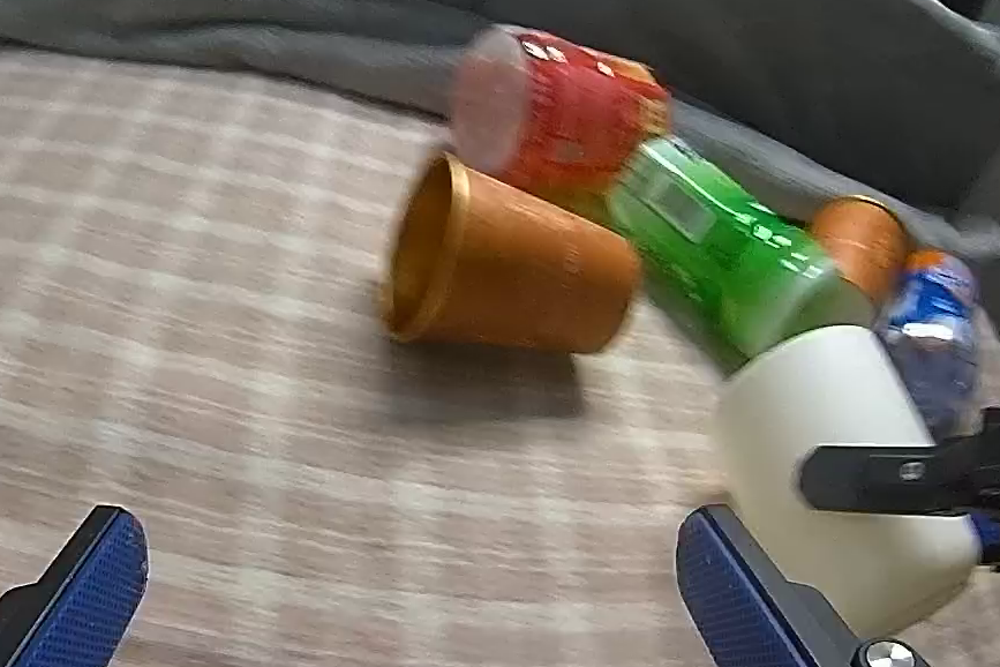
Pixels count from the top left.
Not the length, the width: how wide is the orange cup at (494, 264)? Tell me briefly.
=> Maybe 5.6 cm.
Length of the orange cup at (494, 264)? Tell me briefly.
=> It's about 9.5 cm long.
How far does the orange cup at (494, 264) lie from the point of view of this shot? Tell me briefly.
=> Its depth is about 23.3 cm.
